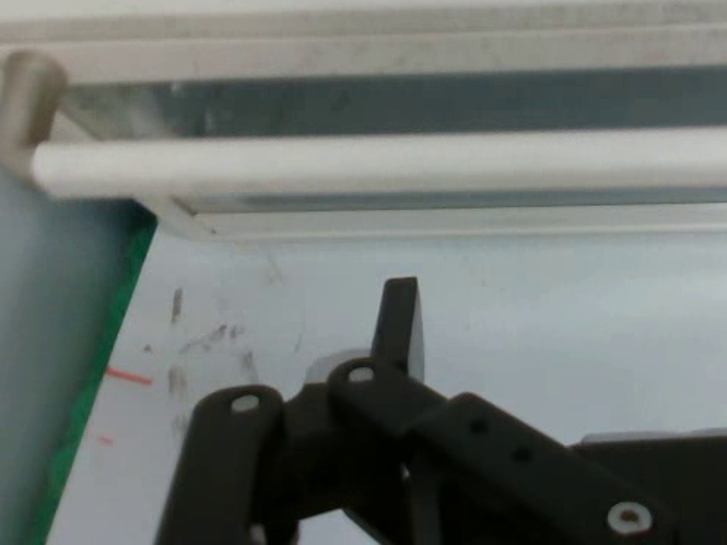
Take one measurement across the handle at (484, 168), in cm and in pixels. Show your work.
Actual span: about 2.1 cm
Edges: (483, 134), (485, 191)
Span in the image = sqrt((485 - 483)^2 + (191 - 134)^2) = 57 px
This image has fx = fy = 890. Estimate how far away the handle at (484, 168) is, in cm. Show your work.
Depth = focal length * actual span / span in the image = 890 * 2.1 / 57 = 32.8 cm
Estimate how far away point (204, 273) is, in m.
0.63
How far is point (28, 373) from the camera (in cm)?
60.1
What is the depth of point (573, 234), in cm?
62.2
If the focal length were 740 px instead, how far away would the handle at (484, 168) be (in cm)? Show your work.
Depth = focal length * actual span / span in the image = 740 * 2.1 / 57 = 27.3 cm
